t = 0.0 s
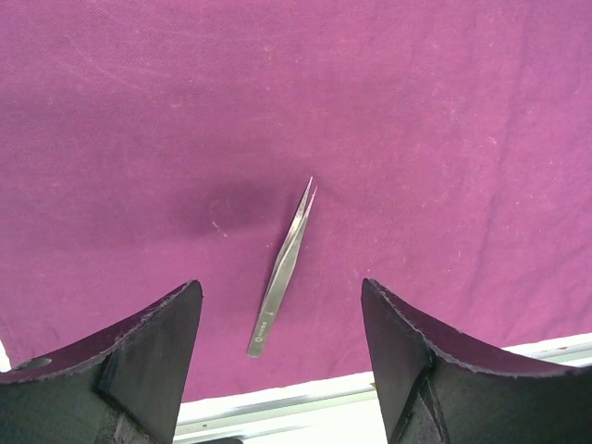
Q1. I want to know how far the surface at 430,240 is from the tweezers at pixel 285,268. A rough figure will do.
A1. The straight-line distance between the surface at 430,240 and the tweezers at pixel 285,268 is 10 centimetres.

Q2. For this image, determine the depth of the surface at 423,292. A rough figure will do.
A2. The range from the camera to the surface at 423,292 is 25 centimetres.

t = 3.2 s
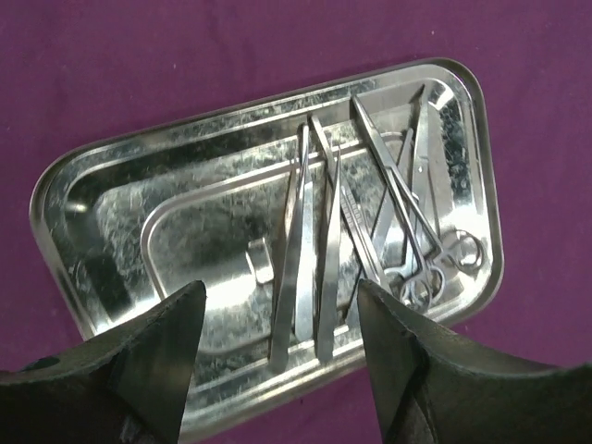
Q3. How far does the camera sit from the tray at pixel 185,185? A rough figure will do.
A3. The tray at pixel 185,185 sits 18 centimetres from the camera.

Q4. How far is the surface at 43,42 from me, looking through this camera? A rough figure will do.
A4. The surface at 43,42 is at a depth of 16 centimetres.

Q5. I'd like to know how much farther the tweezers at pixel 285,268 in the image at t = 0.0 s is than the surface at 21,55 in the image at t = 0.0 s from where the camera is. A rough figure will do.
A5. The depth of the tweezers at pixel 285,268 in the image at t = 0.0 s minus the depth of the surface at 21,55 in the image at t = 0.0 s comes out to 6 centimetres.

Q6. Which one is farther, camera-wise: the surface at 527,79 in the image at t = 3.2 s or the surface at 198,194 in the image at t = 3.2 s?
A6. Looking at the surface at 527,79 in the image at t = 3.2 s and the surface at 198,194 in the image at t = 3.2 s, the one further back is the surface at 527,79 in the image at t = 3.2 s.

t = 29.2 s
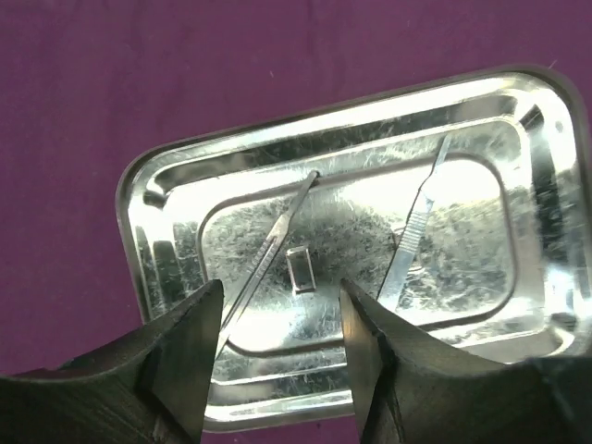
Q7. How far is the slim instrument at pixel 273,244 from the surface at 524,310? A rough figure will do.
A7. Measured point to point, the slim instrument at pixel 273,244 and the surface at 524,310 are 15 centimetres apart.

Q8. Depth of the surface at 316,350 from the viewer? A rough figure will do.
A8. From where the picture was taken, the surface at 316,350 is about 21 centimetres away.

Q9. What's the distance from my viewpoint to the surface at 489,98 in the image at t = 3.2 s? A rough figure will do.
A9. The depth of the surface at 489,98 in the image at t = 3.2 s is 23 centimetres.

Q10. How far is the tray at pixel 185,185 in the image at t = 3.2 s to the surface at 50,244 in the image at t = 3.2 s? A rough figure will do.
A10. In the real scene, the tray at pixel 185,185 in the image at t = 3.2 s and the surface at 50,244 in the image at t = 3.2 s are separated by 7 centimetres, point to point.

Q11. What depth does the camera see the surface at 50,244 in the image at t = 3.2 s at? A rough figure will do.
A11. Along the camera's viewing axis, the surface at 50,244 in the image at t = 3.2 s is 17 centimetres out.

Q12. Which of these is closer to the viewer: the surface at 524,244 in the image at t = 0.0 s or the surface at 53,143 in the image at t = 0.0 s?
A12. In the comparison between the surface at 524,244 in the image at t = 0.0 s and the surface at 53,143 in the image at t = 0.0 s, the closer to the camera is the surface at 53,143 in the image at t = 0.0 s.

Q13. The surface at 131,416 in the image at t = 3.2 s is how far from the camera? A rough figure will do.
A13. From the lens, the surface at 131,416 in the image at t = 3.2 s is about 8 centimetres away.

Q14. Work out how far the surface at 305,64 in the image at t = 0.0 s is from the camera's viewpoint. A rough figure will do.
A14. The surface at 305,64 in the image at t = 0.0 s is at a depth of 18 centimetres.

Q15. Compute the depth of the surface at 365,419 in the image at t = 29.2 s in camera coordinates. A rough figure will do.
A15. The depth of the surface at 365,419 in the image at t = 29.2 s is 10 centimetres.

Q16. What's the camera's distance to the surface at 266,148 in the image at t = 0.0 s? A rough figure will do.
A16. From the lens, the surface at 266,148 in the image at t = 0.0 s is about 19 centimetres away.

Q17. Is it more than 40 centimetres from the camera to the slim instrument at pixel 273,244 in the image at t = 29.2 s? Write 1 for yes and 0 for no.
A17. 0

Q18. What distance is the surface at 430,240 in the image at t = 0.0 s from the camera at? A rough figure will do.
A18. The distance between the camera and the surface at 430,240 in the image at t = 0.0 s comes out to 24 centimetres.

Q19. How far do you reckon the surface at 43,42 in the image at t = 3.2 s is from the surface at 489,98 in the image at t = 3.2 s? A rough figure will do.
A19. distance from the surface at 43,42 in the image at t = 3.2 s to the surface at 489,98 in the image at t = 3.2 s is roughly 25 centimetres

